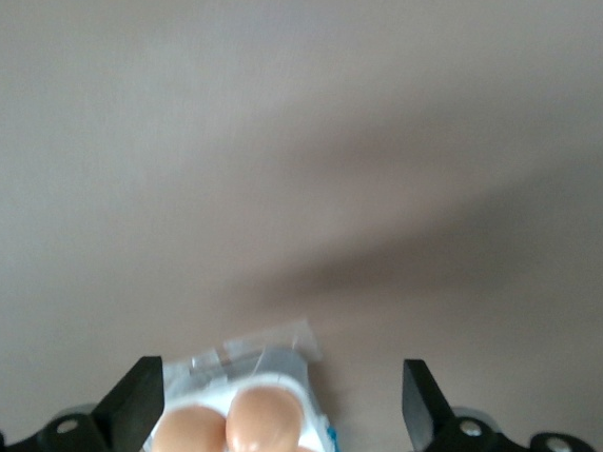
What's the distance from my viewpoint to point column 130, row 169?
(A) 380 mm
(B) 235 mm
(B) 235 mm
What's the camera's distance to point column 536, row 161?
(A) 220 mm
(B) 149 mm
(A) 220 mm
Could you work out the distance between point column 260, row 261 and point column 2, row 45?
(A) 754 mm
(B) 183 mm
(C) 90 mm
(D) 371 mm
(B) 183 mm
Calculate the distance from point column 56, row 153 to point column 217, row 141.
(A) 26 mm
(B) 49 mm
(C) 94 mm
(C) 94 mm
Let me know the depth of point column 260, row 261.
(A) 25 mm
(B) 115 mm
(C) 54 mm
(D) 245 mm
(D) 245 mm
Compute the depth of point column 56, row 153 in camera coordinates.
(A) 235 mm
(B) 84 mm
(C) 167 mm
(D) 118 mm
(A) 235 mm
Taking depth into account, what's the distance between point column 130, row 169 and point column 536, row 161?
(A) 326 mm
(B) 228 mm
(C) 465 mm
(B) 228 mm
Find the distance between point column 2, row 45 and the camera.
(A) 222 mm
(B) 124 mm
(A) 222 mm
